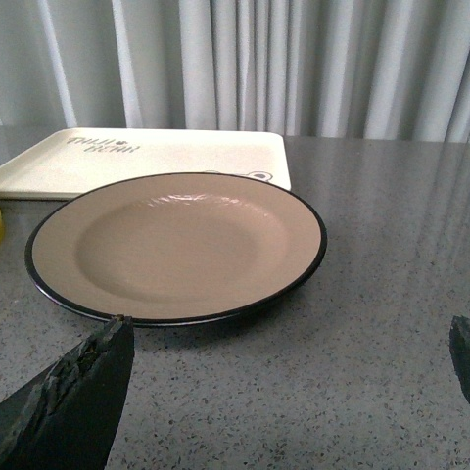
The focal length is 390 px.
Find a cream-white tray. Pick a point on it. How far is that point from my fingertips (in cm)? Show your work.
Where the fingertips would meet: pixel (282, 327), depth ≈ 10.0 cm
Cream-white tray: pixel (78, 161), depth ≈ 58.8 cm
Forward = object depth - fingertip depth = 58.8 - 10.0 = 48.8 cm
Right of the fingertips ≈ -27.0 cm
Down from the fingertips ≈ -14.2 cm
Straight-line distance = √(forward² + right² + down²) = √(48.8² + (-27.0)² + (-14.2)²) = 57.6 cm
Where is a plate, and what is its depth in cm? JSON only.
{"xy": [176, 249], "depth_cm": 33.9}
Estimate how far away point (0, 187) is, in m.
0.48
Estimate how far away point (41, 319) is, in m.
0.29
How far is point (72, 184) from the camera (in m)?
0.51
